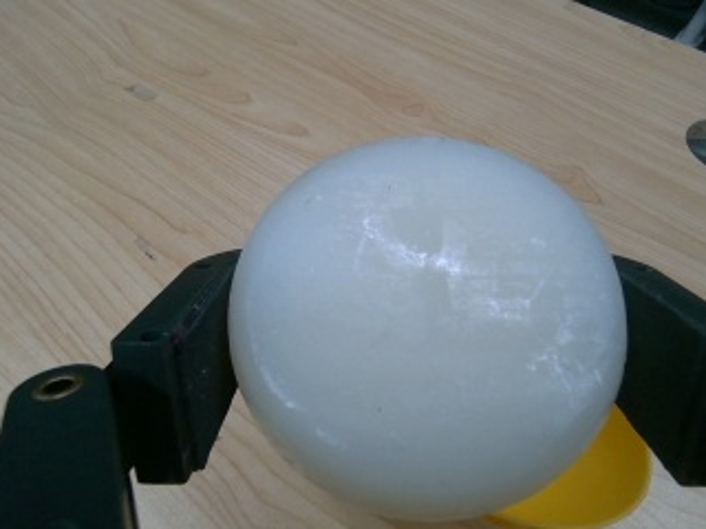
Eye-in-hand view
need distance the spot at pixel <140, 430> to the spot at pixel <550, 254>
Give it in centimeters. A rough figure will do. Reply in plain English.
Looks like 7 centimeters.
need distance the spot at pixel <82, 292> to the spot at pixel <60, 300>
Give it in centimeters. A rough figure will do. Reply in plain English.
Looks like 1 centimeter.
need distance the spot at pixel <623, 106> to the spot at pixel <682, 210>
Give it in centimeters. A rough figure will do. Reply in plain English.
Looks like 8 centimeters.
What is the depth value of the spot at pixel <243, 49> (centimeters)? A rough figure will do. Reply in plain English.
It's roughly 34 centimeters from the lens.
